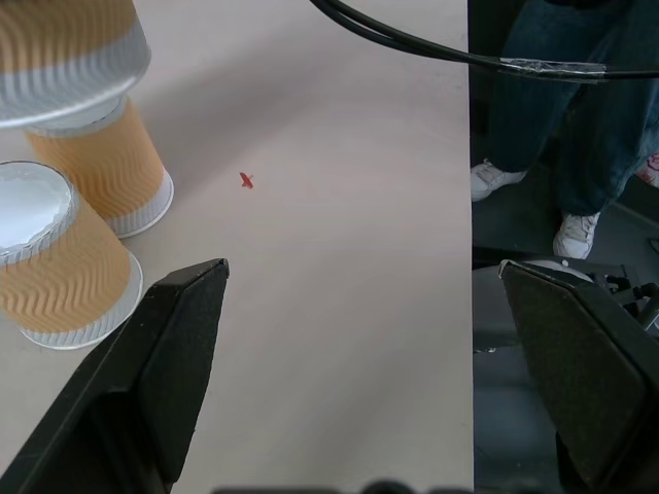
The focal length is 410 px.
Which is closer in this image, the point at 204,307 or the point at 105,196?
the point at 204,307

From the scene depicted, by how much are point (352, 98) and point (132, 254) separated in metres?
0.230

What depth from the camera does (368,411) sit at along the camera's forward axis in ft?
0.754

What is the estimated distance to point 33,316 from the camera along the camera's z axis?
200 millimetres

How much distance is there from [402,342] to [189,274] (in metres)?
0.191

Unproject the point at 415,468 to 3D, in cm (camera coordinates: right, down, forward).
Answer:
(4.7, 11.9, 21.7)

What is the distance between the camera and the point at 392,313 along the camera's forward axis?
0.263 m

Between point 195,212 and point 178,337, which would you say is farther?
point 195,212

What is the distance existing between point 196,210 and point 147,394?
243 millimetres

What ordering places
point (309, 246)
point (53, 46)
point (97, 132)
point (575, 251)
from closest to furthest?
point (53, 46) → point (97, 132) → point (309, 246) → point (575, 251)

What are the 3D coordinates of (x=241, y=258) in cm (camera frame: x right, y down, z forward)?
(-5.8, 0.6, 27.2)

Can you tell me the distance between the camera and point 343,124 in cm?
35.0

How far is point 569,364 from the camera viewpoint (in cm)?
7.6

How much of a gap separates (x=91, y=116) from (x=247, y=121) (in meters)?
0.149

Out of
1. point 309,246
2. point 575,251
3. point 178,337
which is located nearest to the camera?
point 178,337

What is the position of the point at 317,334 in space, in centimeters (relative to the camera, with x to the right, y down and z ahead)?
(-0.7, 5.3, 25.0)

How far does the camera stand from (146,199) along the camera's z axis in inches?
10.37

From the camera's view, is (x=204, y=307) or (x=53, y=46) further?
(x=53, y=46)

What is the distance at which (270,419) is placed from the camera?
0.222 meters

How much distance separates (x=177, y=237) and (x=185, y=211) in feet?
0.071

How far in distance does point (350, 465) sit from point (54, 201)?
196mm

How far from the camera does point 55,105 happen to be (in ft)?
0.531

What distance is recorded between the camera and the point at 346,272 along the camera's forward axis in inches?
10.82
